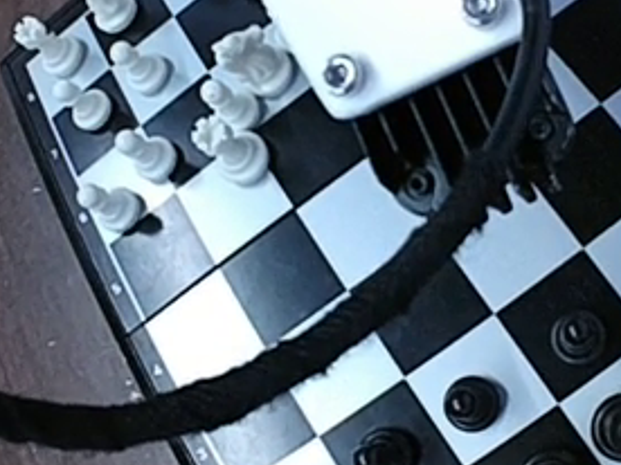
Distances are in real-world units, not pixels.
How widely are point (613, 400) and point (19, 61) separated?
0.26 metres

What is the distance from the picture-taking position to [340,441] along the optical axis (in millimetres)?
219

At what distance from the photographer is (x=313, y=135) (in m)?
0.25

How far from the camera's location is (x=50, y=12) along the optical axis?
32.6 cm

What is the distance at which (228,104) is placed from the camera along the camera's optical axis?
9.62 inches

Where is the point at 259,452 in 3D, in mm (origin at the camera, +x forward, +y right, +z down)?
(227, -16, 67)

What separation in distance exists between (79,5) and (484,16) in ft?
0.76

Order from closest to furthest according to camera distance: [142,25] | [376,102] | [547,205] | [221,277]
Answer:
1. [376,102]
2. [547,205]
3. [221,277]
4. [142,25]

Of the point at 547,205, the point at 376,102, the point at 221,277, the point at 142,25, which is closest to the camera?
the point at 376,102

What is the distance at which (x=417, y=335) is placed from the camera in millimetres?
218

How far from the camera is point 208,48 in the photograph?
26.9 centimetres

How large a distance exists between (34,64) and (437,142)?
0.23 metres

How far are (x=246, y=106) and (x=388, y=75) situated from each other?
133 mm

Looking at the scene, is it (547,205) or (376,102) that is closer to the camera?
(376,102)

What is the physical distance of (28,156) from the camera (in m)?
0.31

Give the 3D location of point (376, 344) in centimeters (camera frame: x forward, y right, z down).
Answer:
(22.2, 1.9, 3.3)

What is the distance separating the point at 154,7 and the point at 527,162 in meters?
0.20

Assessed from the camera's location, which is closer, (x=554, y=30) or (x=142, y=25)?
(x=554, y=30)

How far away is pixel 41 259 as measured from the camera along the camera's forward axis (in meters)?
0.29

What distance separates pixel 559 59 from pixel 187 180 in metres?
0.13

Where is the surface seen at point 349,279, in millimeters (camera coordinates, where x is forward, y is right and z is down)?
(229, 12, 14)

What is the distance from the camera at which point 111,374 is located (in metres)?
0.27

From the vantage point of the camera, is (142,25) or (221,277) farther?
(142,25)
